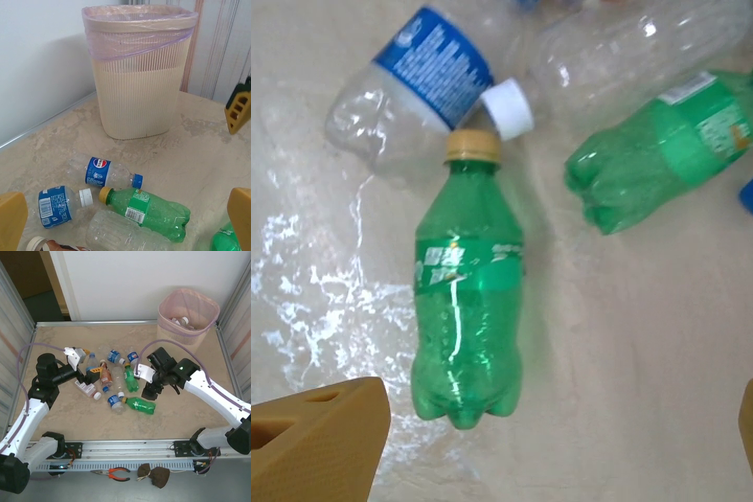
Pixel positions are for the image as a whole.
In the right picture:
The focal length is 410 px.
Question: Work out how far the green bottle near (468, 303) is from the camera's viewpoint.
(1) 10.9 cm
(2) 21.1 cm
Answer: (2) 21.1 cm

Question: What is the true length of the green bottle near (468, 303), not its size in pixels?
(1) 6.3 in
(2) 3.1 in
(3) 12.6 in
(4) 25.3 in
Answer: (1) 6.3 in

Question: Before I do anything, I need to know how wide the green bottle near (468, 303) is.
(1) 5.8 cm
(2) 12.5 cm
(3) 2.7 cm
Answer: (1) 5.8 cm

